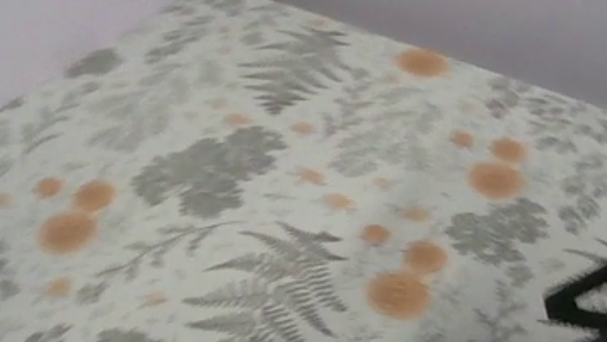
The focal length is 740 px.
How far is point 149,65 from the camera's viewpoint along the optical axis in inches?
27.50

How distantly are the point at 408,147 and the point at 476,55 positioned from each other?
0.689 feet

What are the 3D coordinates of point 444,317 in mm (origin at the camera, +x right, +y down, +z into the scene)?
(91, 95, 476)

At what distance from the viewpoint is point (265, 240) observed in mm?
526

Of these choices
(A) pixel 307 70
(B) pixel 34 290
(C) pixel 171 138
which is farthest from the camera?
(A) pixel 307 70

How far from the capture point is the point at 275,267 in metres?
0.51

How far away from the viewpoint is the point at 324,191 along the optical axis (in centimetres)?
56.7

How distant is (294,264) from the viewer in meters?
0.51

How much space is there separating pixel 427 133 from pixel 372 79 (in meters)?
0.09

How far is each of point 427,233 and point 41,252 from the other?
0.27m

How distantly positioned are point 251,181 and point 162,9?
0.29 metres

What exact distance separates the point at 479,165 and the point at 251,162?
0.18 m

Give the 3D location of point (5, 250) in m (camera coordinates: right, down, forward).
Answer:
(-0.208, 0.056, 0.514)

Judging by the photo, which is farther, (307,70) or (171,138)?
(307,70)

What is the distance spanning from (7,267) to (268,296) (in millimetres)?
181

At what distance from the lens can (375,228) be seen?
538 millimetres

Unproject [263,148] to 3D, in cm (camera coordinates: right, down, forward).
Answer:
(-3.3, -1.8, 60.5)

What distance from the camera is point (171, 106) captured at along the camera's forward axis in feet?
2.13

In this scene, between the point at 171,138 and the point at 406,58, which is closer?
the point at 171,138

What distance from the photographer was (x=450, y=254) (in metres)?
0.52

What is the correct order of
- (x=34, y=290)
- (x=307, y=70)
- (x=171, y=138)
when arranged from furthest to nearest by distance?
1. (x=307, y=70)
2. (x=171, y=138)
3. (x=34, y=290)

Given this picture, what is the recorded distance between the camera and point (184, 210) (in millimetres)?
549
